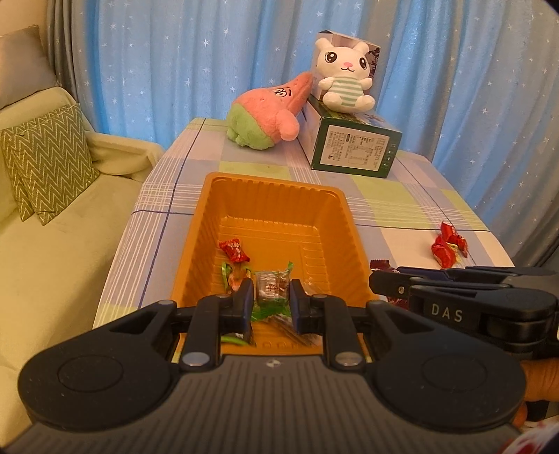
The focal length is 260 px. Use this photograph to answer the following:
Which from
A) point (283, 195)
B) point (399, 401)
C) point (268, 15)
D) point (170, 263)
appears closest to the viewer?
point (399, 401)

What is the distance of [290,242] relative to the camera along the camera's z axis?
39.8cm

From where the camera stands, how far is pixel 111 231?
30.88 inches

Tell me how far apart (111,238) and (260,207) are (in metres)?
0.634

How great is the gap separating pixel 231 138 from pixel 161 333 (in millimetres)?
603

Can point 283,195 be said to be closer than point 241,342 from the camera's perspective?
No

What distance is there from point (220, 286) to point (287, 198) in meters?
0.173

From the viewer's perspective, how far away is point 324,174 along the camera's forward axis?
0.573 m

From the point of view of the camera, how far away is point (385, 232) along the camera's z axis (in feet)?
1.486

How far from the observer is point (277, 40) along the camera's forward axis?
74.1 cm

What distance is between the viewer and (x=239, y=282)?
0.300m

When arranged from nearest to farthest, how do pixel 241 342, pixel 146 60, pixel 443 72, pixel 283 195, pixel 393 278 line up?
pixel 393 278
pixel 241 342
pixel 283 195
pixel 443 72
pixel 146 60

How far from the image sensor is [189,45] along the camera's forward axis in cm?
77.9

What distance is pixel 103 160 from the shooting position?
3.242 ft

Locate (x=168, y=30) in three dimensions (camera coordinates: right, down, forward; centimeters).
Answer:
(-40.3, -73.5, 74.9)

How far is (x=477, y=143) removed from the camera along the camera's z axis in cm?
74.3

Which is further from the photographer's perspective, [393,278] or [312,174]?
[312,174]

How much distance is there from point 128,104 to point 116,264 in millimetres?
1022

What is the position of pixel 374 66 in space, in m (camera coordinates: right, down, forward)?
(0.262, -0.400, 0.550)

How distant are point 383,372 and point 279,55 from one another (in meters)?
0.949

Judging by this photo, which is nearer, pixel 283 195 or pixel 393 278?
pixel 393 278

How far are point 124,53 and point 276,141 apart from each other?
88.2 centimetres

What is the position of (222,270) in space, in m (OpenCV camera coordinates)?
(-0.063, 0.062, 0.320)
